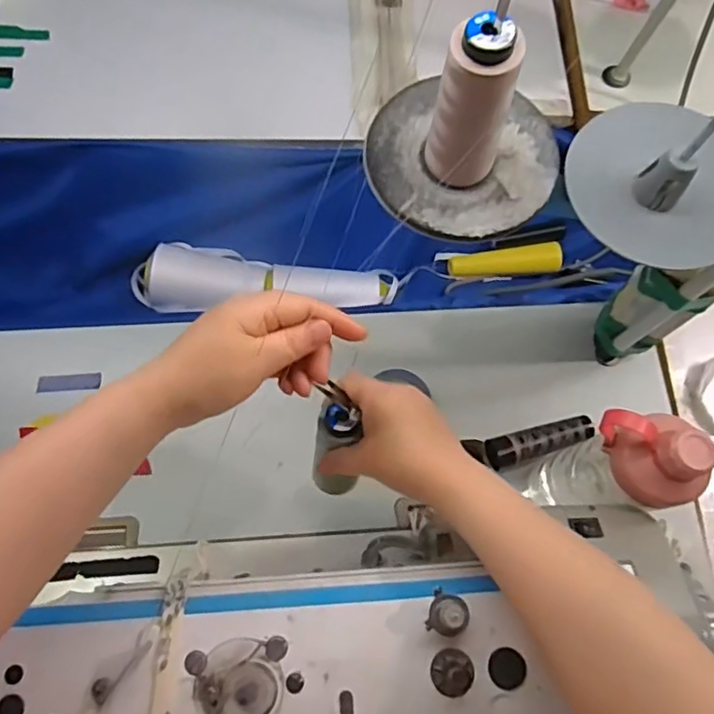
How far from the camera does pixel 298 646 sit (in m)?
0.38

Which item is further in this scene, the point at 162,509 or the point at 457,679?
the point at 162,509

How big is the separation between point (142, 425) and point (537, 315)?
1.599 feet

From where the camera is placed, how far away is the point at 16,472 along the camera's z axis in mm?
316

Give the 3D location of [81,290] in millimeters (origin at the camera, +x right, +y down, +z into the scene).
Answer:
(-396, -96, 862)

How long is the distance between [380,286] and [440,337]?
21.8cm

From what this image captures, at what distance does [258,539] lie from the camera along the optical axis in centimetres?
60.1

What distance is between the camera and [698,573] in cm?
62.6

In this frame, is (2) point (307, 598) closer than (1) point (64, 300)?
Yes

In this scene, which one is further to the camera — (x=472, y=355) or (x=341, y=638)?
(x=472, y=355)

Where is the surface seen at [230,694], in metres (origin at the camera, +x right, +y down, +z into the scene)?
(-0.076, 0.203, 0.365)

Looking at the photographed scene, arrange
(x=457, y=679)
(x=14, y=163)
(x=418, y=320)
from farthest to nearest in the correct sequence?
1. (x=14, y=163)
2. (x=418, y=320)
3. (x=457, y=679)

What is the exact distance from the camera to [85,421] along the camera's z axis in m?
0.33

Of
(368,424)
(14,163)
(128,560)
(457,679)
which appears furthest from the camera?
(14,163)

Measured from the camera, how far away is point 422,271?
930 mm

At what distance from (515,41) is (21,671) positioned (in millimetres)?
456

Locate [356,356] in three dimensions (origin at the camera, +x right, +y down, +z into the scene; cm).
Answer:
(-0.1, -0.1, 66.7)

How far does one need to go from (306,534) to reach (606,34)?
2.555 ft

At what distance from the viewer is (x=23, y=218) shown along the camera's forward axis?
2.679 ft

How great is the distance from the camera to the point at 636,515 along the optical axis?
1.500 feet

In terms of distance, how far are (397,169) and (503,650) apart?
1.036 ft

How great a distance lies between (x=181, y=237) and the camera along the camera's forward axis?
88.5 centimetres

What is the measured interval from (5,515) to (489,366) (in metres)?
0.51
